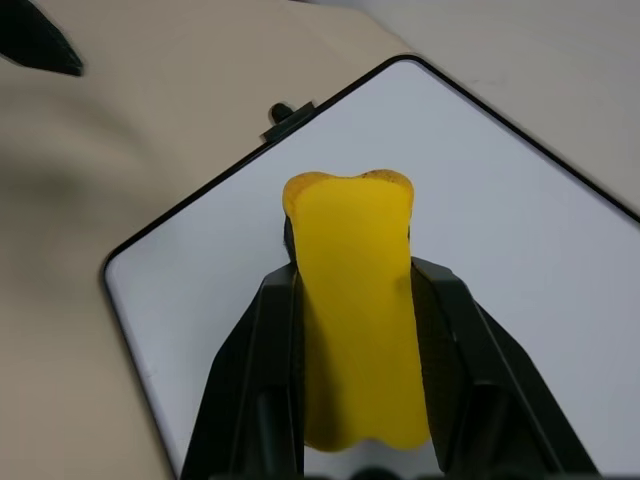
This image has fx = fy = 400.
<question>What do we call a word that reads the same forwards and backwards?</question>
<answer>It is called a palindrome.</answer>
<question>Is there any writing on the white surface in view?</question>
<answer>No, it's blank.</answer>
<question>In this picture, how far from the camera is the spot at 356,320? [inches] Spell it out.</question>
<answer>Four inches</answer>
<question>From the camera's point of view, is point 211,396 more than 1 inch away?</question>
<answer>Yep</answer>
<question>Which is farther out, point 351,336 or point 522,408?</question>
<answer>Point 351,336</answer>
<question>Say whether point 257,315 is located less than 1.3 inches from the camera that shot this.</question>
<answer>Nope</answer>
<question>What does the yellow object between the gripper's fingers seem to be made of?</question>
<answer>Sponge or foam</answer>
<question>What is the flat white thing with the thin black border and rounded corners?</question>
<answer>It looks like a whiteboard.</answer>
